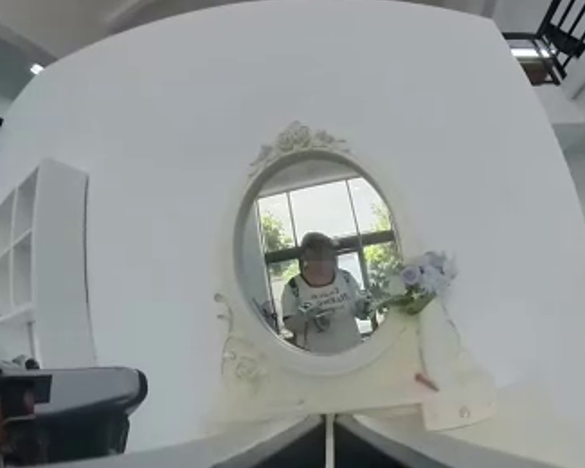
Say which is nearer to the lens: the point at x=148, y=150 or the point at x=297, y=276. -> point at x=297, y=276
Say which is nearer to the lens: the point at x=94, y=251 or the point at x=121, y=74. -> point at x=94, y=251
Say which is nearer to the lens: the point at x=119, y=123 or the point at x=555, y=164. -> point at x=555, y=164
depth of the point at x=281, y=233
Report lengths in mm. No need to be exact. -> 808
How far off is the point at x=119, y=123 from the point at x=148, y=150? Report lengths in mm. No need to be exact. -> 350
